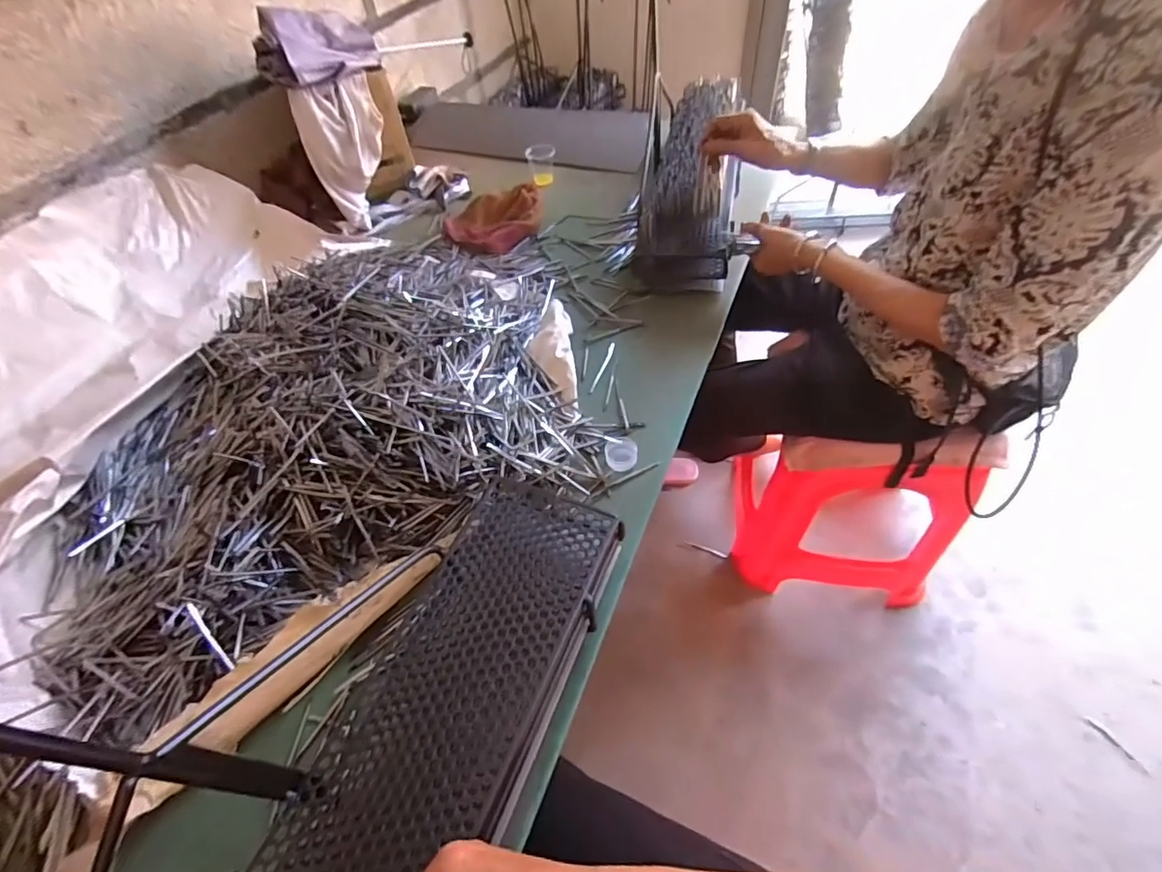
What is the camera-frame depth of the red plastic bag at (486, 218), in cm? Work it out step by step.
Opposite edges: (444, 233), (540, 206)
Physical span across the view ~ 19.7 cm
Span in pixels = sqrt((540 - 444)**2 + (233 - 206)**2) = 100 px
Focal length ~ 520 px
Depth = focal length * physical span / span in pixels = 520 * 19.7 / 100 = 102.4 cm
